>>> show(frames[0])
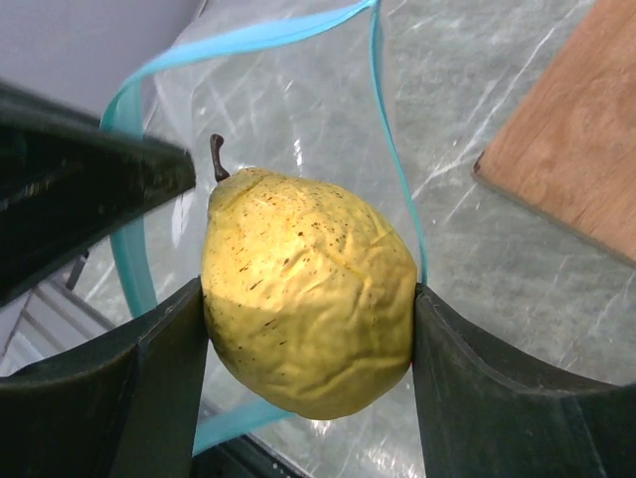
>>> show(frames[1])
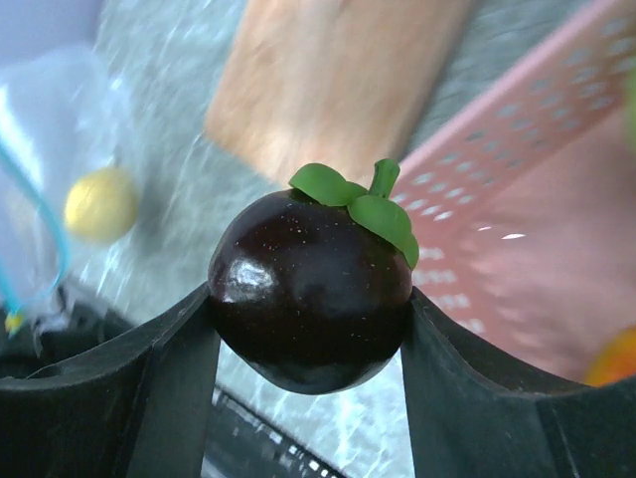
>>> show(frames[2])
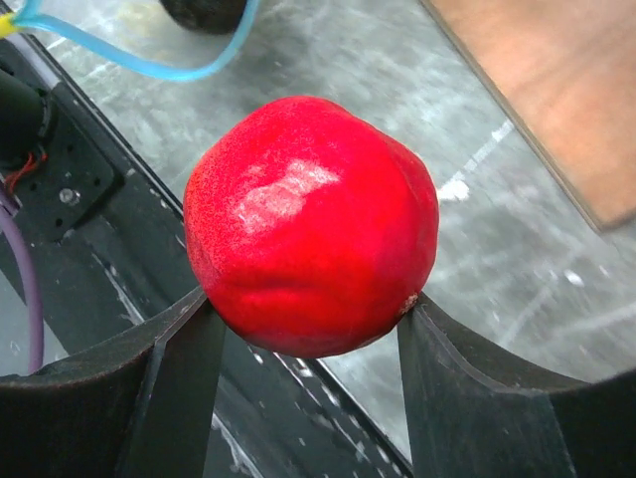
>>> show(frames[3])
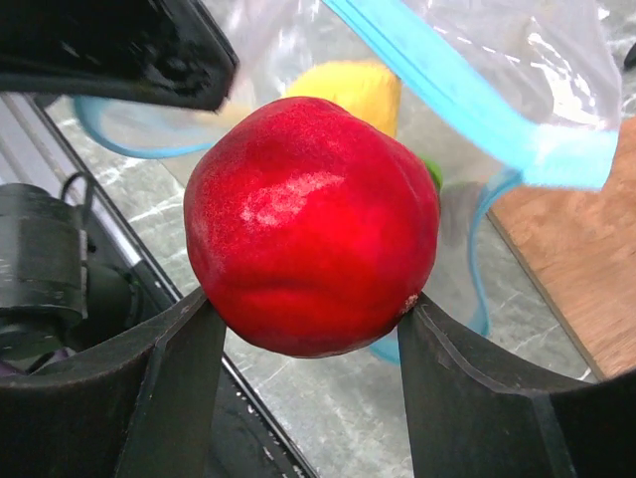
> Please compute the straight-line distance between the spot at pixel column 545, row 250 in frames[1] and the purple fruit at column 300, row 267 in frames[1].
roughly 16.3 centimetres
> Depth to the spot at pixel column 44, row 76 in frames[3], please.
It's about 8.0 centimetres away.
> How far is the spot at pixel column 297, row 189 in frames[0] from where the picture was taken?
It's about 13.3 centimetres away.
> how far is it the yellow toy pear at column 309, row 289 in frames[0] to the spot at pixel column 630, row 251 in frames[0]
It comes to 19.3 centimetres.
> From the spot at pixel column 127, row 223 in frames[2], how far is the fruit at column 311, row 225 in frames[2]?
I'd say 24.8 centimetres.
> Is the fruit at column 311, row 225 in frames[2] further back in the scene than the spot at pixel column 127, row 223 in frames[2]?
Nope.
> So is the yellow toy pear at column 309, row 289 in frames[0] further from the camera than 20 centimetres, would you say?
Nope.
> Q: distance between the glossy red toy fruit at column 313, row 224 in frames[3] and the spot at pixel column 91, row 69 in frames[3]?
It's about 5.4 centimetres.
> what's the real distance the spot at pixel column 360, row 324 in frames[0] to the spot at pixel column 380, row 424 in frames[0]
Looks like 18.0 centimetres.
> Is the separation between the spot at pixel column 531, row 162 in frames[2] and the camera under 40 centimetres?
Yep.
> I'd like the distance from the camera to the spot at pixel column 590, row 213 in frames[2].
About 22.4 centimetres from the camera.
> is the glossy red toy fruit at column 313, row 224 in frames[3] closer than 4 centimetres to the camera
Nope.
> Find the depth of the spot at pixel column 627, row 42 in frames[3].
35.7 centimetres from the camera.
